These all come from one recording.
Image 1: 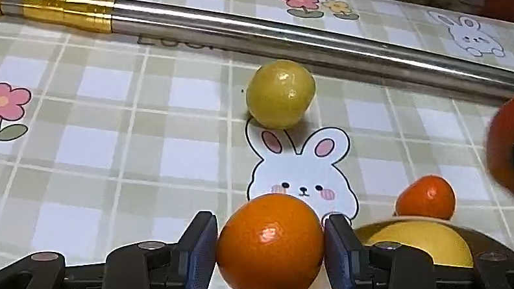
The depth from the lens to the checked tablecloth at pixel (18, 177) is 248 mm.
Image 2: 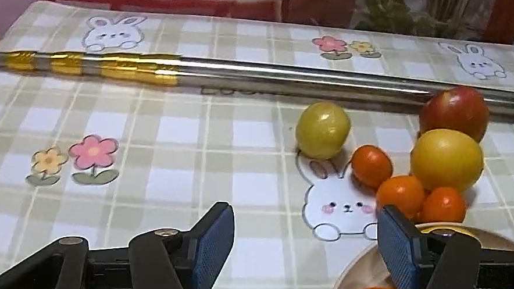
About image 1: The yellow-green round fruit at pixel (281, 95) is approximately 40 mm in width.
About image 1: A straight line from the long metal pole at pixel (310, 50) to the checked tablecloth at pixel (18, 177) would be 229 mm long.
